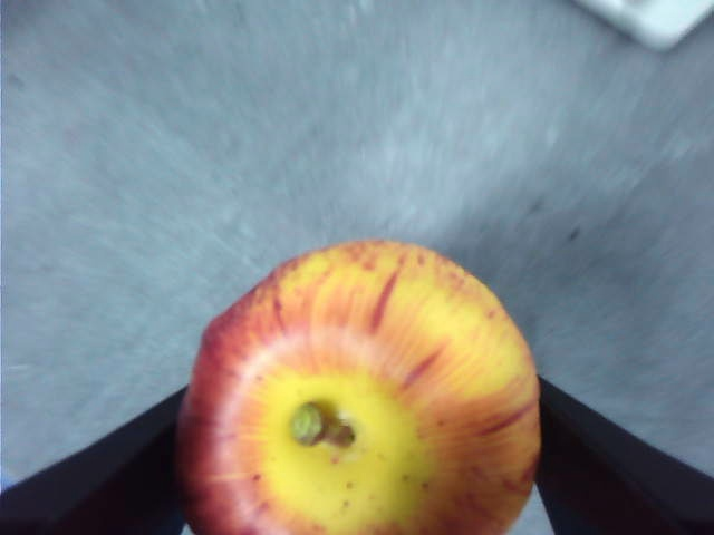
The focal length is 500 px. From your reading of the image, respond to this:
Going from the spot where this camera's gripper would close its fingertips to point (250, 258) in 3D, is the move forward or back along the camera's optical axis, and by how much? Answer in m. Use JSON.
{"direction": "forward", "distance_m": 0.129}

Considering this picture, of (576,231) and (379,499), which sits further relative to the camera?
(576,231)

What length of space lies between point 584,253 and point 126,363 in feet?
0.764

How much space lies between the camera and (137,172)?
256mm

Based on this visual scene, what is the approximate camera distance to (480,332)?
0.267ft

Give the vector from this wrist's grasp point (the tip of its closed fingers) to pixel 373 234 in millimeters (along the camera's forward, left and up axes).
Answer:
(133, -3, 46)

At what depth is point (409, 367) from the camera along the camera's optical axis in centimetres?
7.7

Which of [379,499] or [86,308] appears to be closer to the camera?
[379,499]

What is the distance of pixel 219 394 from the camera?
0.266 ft

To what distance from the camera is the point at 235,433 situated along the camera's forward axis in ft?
0.259

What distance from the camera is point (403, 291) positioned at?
3.17 inches

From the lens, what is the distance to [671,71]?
0.907 feet

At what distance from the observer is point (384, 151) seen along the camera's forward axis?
10.35 inches

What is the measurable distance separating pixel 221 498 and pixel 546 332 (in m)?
0.206

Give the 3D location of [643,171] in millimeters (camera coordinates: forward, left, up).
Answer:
(266, -146, 50)

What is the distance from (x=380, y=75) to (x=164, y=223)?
0.137 metres

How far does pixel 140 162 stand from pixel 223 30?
0.274 ft

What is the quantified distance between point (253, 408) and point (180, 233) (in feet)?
0.634

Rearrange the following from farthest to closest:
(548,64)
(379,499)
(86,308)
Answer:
1. (548,64)
2. (86,308)
3. (379,499)

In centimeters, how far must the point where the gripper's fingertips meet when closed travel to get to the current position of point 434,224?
14.8

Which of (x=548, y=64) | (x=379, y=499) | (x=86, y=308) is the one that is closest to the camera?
(x=379, y=499)

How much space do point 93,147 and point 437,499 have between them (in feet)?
0.830

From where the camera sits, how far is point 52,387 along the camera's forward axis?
0.786ft

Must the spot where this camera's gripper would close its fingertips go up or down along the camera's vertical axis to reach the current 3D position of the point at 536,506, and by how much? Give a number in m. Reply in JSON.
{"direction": "down", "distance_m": 0.083}

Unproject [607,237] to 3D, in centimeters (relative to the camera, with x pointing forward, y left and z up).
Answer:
(26.0, -12.4, 1.5)

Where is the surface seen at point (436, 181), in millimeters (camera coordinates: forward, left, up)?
(262, -37, 44)

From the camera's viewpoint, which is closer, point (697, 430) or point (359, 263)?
point (359, 263)
